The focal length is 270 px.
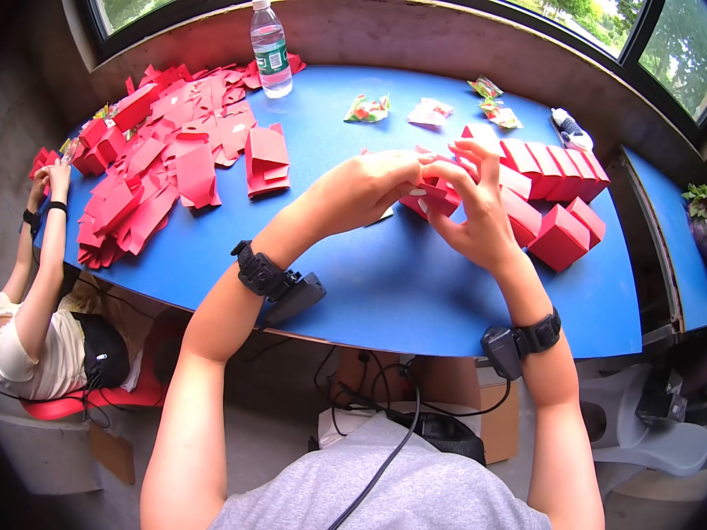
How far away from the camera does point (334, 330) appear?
31.3 cm

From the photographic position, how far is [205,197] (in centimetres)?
35.3

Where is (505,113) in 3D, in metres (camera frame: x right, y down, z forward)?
(0.306, -0.305, 0.428)

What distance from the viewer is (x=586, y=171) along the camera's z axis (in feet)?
1.022

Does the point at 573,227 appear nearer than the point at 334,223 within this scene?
No

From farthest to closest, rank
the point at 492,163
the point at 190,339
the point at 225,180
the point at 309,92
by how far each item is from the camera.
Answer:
the point at 309,92
the point at 225,180
the point at 190,339
the point at 492,163

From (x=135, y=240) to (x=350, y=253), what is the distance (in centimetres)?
34.4

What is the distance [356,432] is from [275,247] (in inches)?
14.30

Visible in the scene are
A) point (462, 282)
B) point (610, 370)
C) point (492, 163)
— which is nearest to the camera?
point (492, 163)

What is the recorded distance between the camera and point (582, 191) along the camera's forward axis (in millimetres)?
319

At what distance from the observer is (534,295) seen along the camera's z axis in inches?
9.41

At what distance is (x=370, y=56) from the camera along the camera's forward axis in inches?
19.92

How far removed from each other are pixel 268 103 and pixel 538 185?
0.519 m

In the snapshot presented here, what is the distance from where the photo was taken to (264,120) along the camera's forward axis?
0.447 meters

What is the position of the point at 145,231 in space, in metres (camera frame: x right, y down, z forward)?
(-0.333, -0.048, 0.340)

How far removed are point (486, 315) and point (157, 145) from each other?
24.98 inches

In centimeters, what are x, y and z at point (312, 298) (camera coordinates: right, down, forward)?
(-4.4, 3.6, 28.4)

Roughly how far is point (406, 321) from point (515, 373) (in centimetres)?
14.9

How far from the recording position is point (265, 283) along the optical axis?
255 millimetres

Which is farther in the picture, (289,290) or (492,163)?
(289,290)

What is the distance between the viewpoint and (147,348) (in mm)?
670

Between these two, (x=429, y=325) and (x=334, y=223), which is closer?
(x=334, y=223)

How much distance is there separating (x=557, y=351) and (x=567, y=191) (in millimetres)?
252
